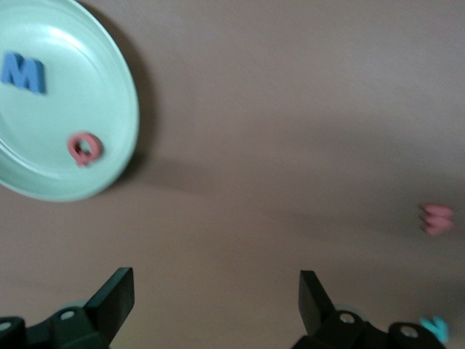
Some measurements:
<question>Which way should the blue letter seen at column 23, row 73 slide to reach the farther side edge of the photo, right or left?</question>
<answer>Right.</answer>
<question>With pixel x growing to the right, is the gripper's x-coordinate smaller or larger than the blue letter's in the camera image?</question>
<answer>Larger.</answer>
